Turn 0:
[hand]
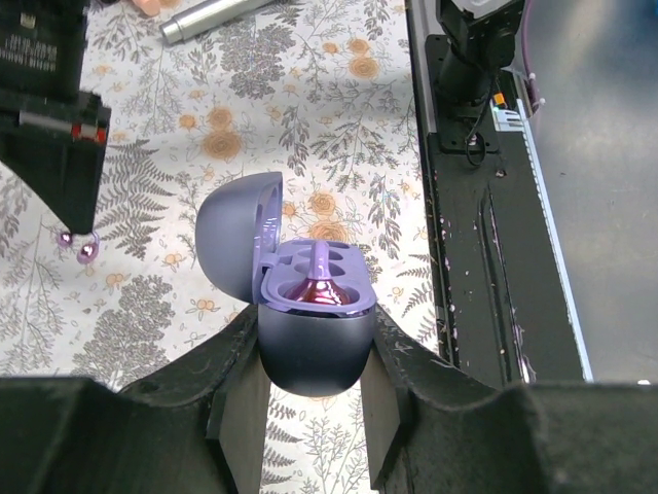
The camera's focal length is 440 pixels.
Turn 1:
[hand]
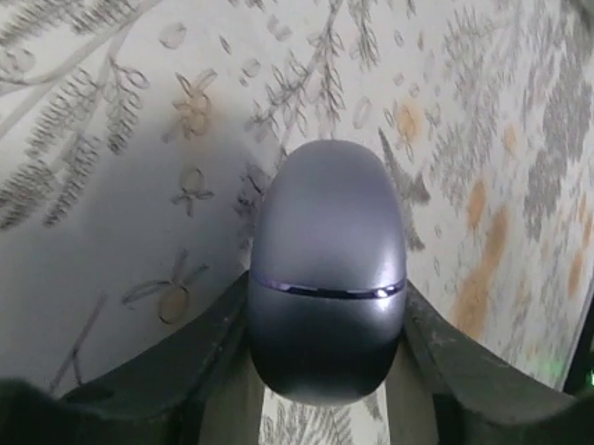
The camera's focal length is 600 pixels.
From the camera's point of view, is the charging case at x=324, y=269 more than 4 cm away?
Yes.
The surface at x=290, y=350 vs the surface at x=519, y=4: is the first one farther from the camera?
No.
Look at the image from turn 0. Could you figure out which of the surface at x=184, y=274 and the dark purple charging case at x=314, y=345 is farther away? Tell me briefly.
The surface at x=184, y=274.
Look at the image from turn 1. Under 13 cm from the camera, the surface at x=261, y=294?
Yes.
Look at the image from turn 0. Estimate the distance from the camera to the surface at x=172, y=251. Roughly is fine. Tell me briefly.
Close to 45 cm.
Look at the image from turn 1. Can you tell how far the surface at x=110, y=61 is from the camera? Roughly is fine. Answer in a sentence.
I'd say 11 cm.
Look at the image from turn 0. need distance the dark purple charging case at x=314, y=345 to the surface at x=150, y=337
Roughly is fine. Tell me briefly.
Roughly 37 cm in a straight line.
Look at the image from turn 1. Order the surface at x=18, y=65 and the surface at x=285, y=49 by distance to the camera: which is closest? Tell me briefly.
The surface at x=18, y=65, I think.
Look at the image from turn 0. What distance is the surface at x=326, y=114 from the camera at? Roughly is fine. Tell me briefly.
55 cm, roughly.
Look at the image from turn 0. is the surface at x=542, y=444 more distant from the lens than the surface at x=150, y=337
No.
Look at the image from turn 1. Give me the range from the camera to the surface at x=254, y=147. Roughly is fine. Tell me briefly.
Maybe 14 cm.
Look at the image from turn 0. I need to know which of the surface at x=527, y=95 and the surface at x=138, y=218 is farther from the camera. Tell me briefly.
The surface at x=527, y=95, by depth.
